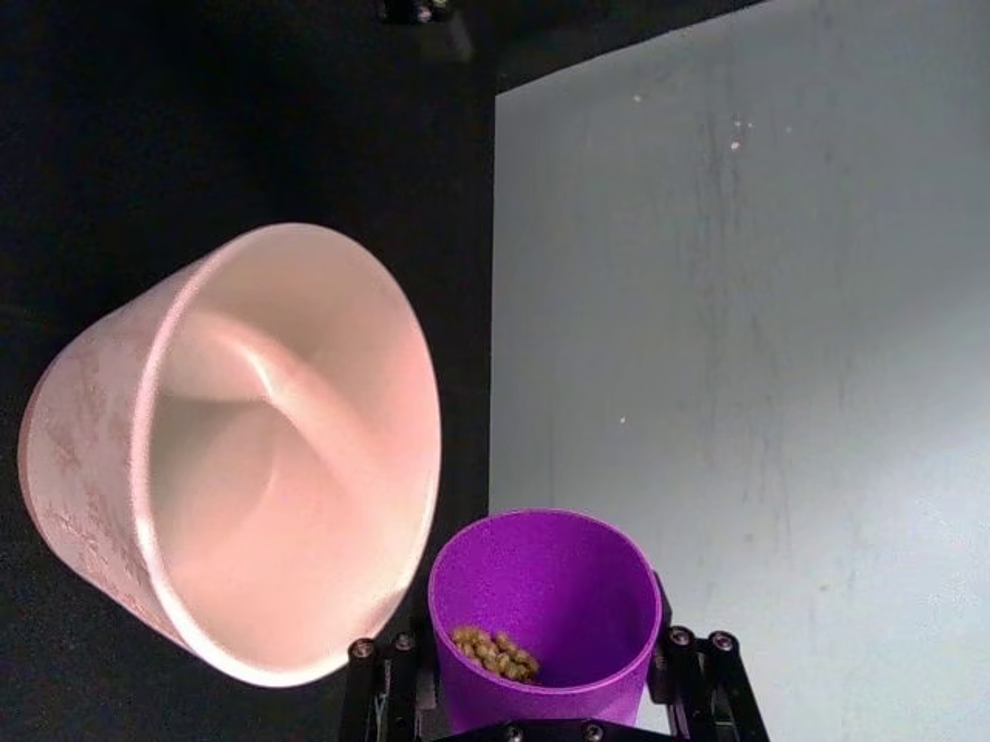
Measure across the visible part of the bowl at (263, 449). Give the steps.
Physical size ≈ 13.1 cm
Opposite edges: (98, 322), (420, 557)
Size in pixels = √((420 - 98)² + (557 - 322)²) = 399 px
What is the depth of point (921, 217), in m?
0.630
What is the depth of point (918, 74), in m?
0.648
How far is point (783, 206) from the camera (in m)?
0.684
